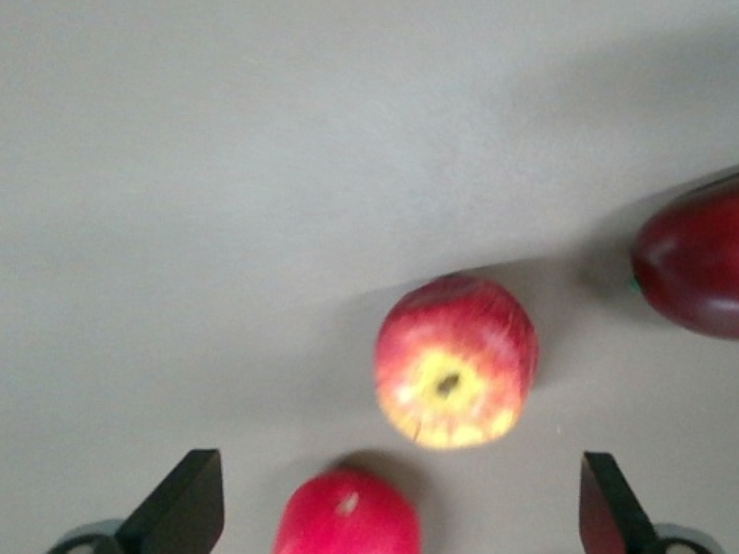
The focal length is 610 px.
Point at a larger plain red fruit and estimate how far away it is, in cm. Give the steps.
Pixel: (345, 550)
Endpoints: (273, 545), (420, 545)
Apparent size = 420 - 273 = 147 px
Actual size ≈ 6.9 cm
Distance = focal length × actual size / apparent size = 610 × 6.9 / 147 = 28.6 cm
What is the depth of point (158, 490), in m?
0.127
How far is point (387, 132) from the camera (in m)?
0.284
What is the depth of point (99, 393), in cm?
35.1
